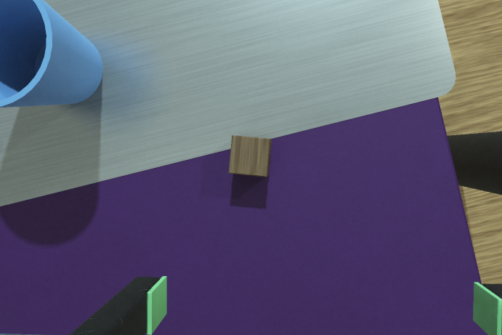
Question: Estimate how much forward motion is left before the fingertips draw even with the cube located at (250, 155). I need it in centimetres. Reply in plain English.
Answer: Along the gripper's pointing direction, the cube located at (250, 155) lies ahead of the fingertips by 13.9 centimetres.

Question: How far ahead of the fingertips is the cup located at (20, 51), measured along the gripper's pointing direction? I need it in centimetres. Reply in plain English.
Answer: Along the tool axis, the cup located at (20, 51) sits beyond the tool tip by 14.5 centimetres.

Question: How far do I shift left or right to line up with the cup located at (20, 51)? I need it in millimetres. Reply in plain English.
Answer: Laterally, the cup located at (20, 51) lies away from the gripper tips by 180 millimetres left.

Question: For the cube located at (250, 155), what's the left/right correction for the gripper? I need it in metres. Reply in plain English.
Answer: Laterally, the cube located at (250, 155) lies away from the gripper tips by 0.033 metres left.

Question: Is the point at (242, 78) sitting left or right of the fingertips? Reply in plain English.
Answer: Measured against the claw, the point at (242, 78) lies left.

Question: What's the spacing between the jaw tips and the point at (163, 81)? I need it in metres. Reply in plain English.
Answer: Distance from the claw tips to the point at (163, 81) is estimated at 0.211 metres.

